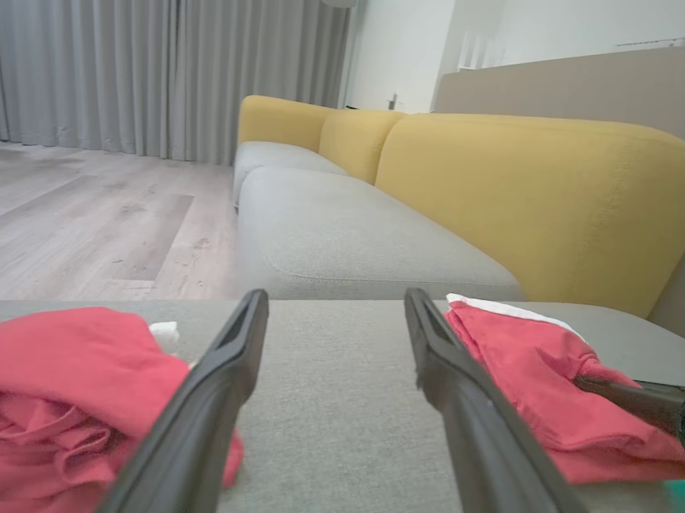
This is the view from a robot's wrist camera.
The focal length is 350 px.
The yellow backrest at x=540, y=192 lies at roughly 775 mm from the camera.
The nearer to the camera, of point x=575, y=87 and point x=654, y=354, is point x=654, y=354.
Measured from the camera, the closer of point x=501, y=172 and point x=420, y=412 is point x=420, y=412.
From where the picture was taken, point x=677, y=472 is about 214 mm away.
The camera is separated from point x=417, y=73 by 2015 mm.
